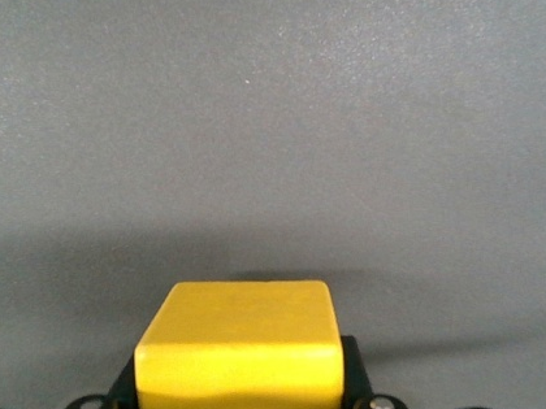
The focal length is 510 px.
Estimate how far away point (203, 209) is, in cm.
18.3
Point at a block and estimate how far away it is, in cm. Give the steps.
Pixel: (241, 360)
Edges: (137, 390), (343, 390)
Size in pixels = 343 - 137 = 206 px
Real size ≈ 4.9 cm
Distance = focal length · real size / size in pixels = 510 · 4.9 / 206 = 12.1 cm
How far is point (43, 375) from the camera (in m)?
0.189
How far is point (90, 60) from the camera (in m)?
0.176
